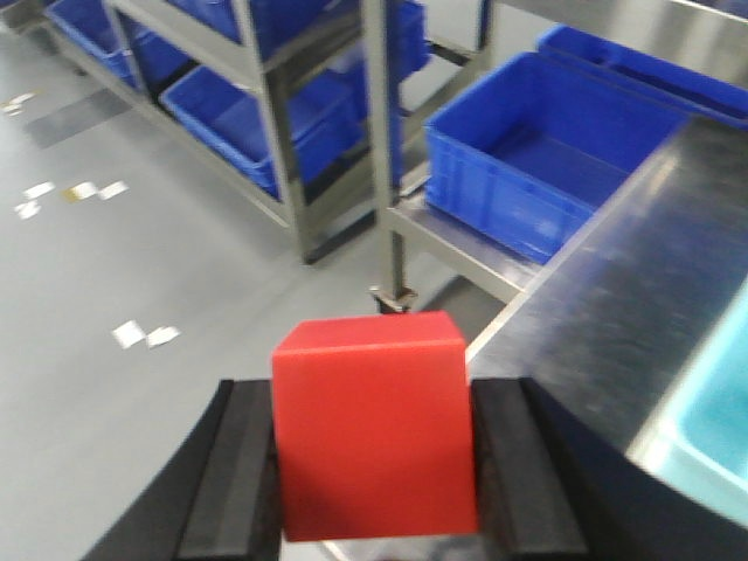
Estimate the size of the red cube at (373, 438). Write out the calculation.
True size ~ 4.1 cm
Edges: (366, 317), (380, 535)
Size in the image = sqrt((380 - 366)**2 + (535 - 317)**2) = 218 px
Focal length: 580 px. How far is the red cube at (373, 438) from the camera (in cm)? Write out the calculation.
Depth = focal length * true size / size in the image = 580 * 4.1 / 218 = 10.9 cm
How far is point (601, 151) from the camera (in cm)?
113.2
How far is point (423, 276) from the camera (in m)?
1.45
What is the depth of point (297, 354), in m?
0.10
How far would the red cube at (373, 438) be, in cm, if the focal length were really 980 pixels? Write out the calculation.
Depth = focal length * true size / size in the image = 980 * 4.1 / 218 = 18.4 cm
